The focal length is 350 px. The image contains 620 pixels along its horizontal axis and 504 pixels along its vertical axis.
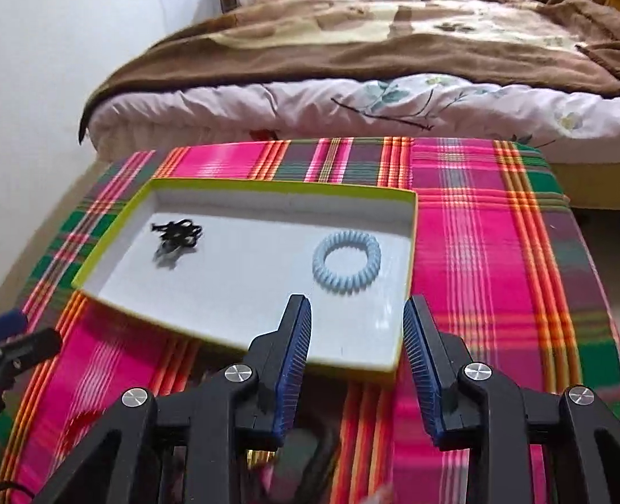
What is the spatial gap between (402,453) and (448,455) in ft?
0.09

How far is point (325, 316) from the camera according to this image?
248 millimetres

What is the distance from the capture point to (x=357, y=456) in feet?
0.60

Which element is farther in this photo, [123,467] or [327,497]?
[327,497]

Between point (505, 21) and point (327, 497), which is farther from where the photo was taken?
point (505, 21)

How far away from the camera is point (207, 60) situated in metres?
0.80

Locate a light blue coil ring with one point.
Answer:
[347, 259]

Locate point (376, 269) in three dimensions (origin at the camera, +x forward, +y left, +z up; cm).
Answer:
(26.2, -5.0, -1.4)

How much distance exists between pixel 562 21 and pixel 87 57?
2165mm

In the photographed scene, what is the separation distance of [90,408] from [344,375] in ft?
0.67

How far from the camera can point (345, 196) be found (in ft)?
0.97

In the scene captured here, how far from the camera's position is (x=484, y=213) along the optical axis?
0.29 meters

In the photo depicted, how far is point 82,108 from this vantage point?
128.3 cm

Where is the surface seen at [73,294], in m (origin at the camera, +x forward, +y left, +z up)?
(0.303, 0.248, -0.050)

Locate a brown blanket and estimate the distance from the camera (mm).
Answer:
(414,53), 718 mm

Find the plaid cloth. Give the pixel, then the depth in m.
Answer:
[483, 235], 0.273 m

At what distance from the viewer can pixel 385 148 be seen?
0.38 metres

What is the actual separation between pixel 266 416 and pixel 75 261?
0.37 meters

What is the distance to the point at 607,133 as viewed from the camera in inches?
18.71

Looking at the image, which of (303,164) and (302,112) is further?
(302,112)
